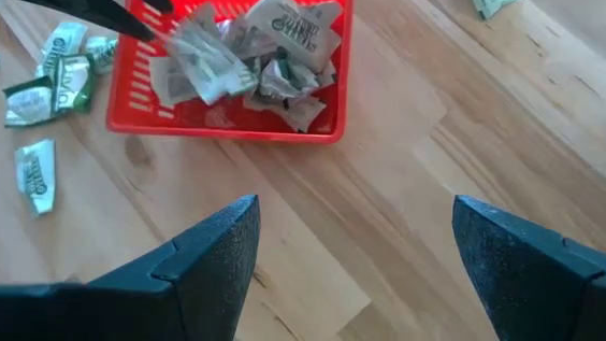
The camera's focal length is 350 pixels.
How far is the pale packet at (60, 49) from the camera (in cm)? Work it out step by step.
Actual size ≈ 5.6 cm
Edges: (40, 77), (78, 24)
Size in the image = √((78 - 40)² + (77 - 24)²) = 65 px
Depth = focal length × actual size / size in the image = 350 × 5.6 / 65 = 30.2 cm
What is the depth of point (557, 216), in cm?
22.3
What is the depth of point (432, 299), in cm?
22.9
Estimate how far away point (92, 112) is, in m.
0.29
